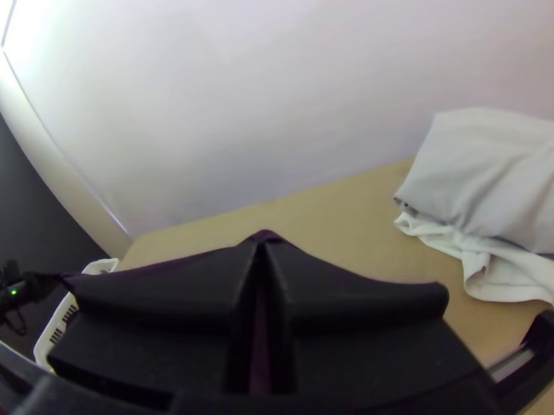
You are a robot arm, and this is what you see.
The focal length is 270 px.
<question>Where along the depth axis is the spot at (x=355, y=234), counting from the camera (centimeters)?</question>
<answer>40.9</answer>
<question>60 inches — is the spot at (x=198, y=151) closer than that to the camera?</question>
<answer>yes</answer>
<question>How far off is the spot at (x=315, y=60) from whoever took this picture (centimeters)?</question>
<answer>49.2</answer>
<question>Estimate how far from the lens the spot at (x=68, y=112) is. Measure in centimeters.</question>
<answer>75.4</answer>
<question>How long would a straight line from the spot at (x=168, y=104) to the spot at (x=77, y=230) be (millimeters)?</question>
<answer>1334</answer>
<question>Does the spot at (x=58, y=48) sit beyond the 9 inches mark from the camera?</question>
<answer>yes</answer>
